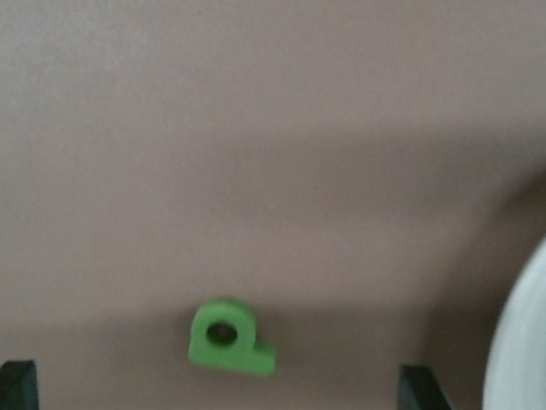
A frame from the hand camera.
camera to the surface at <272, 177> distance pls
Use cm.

22.7 cm.

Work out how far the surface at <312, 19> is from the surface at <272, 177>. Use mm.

59 mm.

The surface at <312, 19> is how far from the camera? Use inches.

8.5 in.

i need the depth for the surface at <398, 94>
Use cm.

22.0 cm.

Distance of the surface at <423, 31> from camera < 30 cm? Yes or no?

Yes.

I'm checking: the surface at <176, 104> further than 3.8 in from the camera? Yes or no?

Yes.

